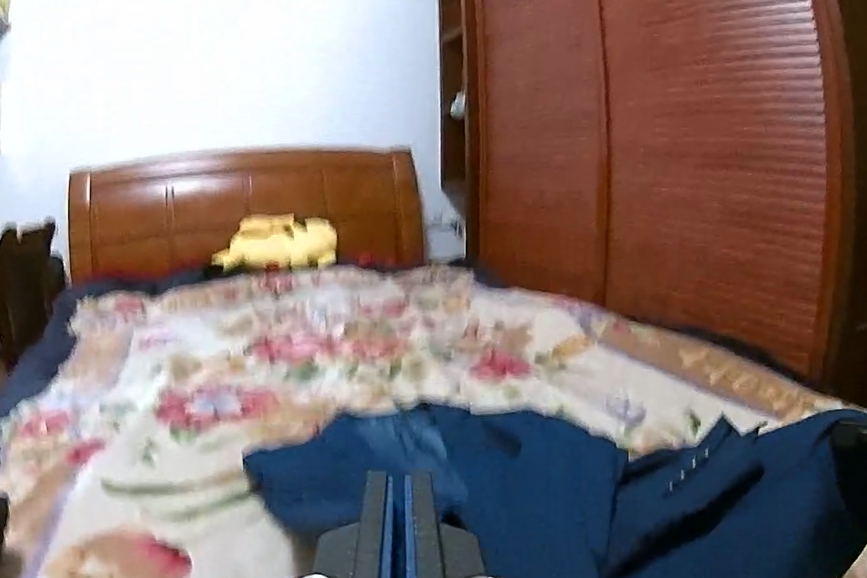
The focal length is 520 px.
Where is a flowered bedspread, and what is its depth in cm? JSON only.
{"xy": [136, 510], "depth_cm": 50.2}
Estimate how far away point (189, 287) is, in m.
1.57
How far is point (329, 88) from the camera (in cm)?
193.0
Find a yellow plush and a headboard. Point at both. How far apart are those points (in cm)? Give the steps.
Yellow plush: at (266, 238), depth: about 176.7 cm
Headboard: at (154, 215), depth: about 171.8 cm
Difference across the image: about 44.9 cm
Depth difference = 176.7 - 171.8 = 4.9 cm
Distance = sqrt(difference across the image^2 + depth difference^2) = sqrt(44.9^2 + 4.9^2) = 45.2 cm
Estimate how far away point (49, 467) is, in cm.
57.4
